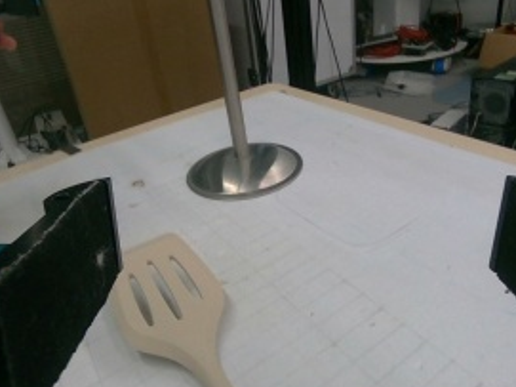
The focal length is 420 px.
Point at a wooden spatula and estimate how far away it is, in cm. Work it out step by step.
Pixel: (166, 294)
Endpoints: (124, 335), (219, 318)
Apparent span = sqrt((219 - 124)^2 + (335 - 318)^2) = 97 px
Physical span: about 6.8 cm
Depth = focal length * physical span / apparent span = 420 * 6.8 / 97 = 29.4 cm
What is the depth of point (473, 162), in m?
0.470
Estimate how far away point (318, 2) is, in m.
2.582
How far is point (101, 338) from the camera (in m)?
0.314
